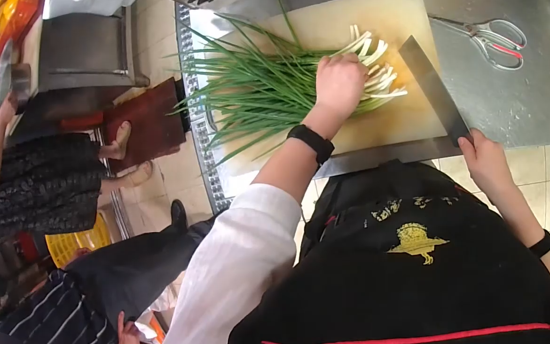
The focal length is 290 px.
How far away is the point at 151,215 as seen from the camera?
160.6 cm

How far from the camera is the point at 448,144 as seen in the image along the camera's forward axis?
0.458 m

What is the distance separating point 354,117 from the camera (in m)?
0.495

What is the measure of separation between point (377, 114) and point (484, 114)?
20.8 cm

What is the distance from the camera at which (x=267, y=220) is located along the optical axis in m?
0.329

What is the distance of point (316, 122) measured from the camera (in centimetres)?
39.2

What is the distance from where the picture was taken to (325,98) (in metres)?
0.420

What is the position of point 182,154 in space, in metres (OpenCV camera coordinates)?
(-0.520, -0.108, 1.555)

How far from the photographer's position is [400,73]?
0.454 meters

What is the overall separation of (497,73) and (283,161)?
16.93 inches

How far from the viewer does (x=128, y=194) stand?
167.2 cm

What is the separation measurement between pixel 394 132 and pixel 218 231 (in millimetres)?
343

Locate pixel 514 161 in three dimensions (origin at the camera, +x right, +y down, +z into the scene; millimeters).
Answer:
(1046, -87, 958)

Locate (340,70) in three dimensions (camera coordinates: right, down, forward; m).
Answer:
(0.089, -0.152, 0.402)

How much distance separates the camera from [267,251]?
0.298m
